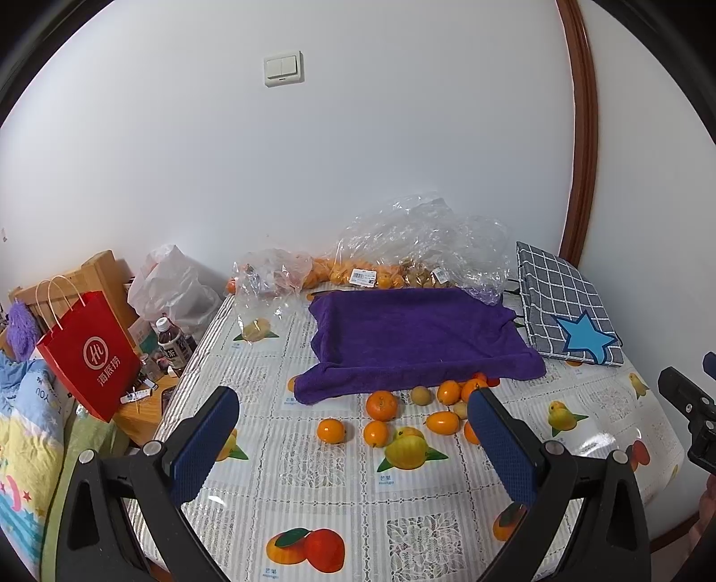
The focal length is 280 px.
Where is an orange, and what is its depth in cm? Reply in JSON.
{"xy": [381, 405], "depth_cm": 33.1}
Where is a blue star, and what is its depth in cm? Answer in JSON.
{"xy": [582, 336], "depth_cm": 40.9}
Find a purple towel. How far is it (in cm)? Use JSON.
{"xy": [396, 338], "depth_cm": 47.0}
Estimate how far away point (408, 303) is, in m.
0.542
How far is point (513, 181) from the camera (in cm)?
58.1
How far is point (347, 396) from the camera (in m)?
0.379
